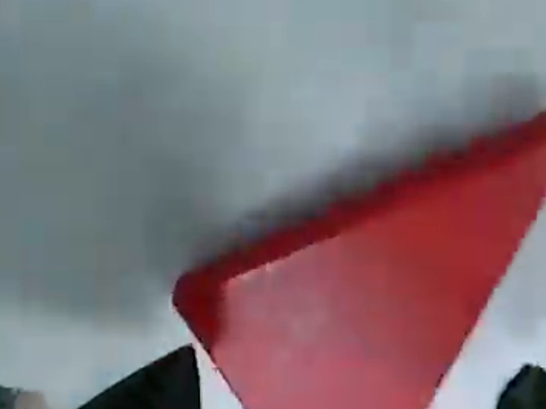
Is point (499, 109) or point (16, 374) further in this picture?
point (16, 374)

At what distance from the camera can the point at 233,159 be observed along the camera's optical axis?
120 mm

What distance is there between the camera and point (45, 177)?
126mm

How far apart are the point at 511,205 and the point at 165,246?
0.199ft

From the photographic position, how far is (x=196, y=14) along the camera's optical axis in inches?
4.31

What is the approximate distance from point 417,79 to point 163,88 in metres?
0.040

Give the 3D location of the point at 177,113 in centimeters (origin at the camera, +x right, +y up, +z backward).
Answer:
(-1.6, 1.5, -11.8)

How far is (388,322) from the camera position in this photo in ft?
0.395

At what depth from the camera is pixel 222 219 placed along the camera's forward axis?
12.5cm

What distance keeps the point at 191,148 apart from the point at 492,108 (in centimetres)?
4.9

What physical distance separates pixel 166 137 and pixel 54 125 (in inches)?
0.79

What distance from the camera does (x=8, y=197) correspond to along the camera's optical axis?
0.421 ft

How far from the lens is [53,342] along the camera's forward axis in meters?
0.143

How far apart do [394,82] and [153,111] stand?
0.040 m

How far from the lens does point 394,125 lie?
0.370 ft

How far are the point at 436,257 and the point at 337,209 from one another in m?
0.018

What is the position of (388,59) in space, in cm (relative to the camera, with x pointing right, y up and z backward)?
(1.7, 2.2, -10.9)

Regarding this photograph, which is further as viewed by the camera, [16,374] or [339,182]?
[16,374]

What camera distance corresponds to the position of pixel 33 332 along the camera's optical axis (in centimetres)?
14.1

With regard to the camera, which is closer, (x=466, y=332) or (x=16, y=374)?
(x=466, y=332)

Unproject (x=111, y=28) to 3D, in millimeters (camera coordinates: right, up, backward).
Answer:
(-26, 28, -112)
